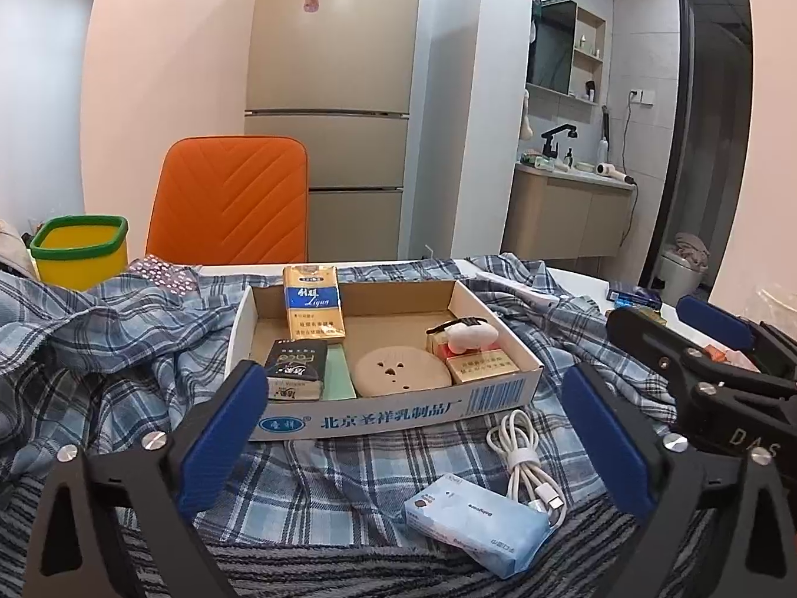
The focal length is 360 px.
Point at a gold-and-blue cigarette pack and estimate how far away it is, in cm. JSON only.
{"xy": [314, 304], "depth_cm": 34.3}
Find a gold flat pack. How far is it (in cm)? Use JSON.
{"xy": [482, 367], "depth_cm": 29.2}
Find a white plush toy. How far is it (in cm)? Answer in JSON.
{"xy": [470, 336], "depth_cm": 29.3}
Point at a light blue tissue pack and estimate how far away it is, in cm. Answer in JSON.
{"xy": [476, 525], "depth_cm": 14.9}
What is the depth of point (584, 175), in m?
1.551
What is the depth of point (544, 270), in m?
0.526
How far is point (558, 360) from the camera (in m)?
0.341
